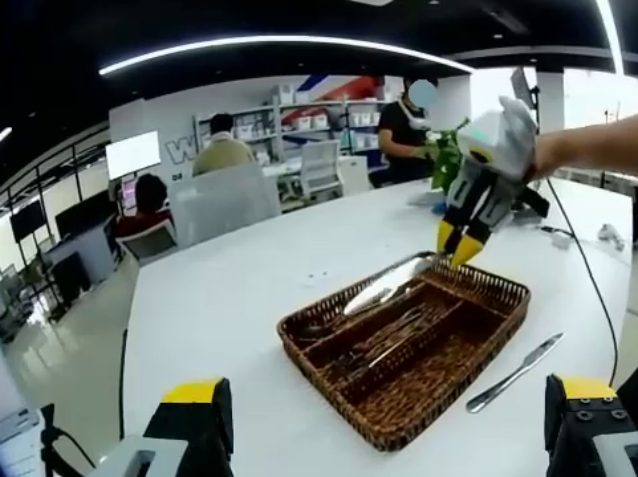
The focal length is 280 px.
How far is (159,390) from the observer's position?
365mm

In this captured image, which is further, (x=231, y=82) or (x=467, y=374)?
(x=231, y=82)

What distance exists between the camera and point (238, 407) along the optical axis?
1.056ft

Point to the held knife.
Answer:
(386,284)

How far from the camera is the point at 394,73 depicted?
5102 millimetres

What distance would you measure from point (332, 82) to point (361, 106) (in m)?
0.797

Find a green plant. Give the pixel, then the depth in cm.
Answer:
(450, 155), 77.6 cm

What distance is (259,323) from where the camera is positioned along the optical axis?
1.666ft

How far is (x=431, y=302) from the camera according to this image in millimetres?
450

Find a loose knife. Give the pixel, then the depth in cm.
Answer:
(513, 375), 27.4 cm

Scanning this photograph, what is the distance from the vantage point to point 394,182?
5.675 feet

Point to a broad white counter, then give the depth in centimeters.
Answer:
(246, 294), 62.1 centimeters

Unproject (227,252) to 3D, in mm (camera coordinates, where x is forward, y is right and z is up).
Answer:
(895, -306, -41)

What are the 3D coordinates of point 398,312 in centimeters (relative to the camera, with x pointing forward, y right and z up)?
(43.8, 13.0, -12.2)

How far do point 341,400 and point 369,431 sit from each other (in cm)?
4.6

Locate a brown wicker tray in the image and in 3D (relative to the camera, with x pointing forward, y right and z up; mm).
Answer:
(405, 346), at (334, 110, -141)

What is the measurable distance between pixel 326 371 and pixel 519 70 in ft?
7.892

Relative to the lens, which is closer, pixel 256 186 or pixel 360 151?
pixel 256 186

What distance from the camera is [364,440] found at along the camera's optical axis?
0.255m

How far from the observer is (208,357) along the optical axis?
43.6 centimetres

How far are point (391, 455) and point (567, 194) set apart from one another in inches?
60.66

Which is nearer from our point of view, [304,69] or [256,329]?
[256,329]
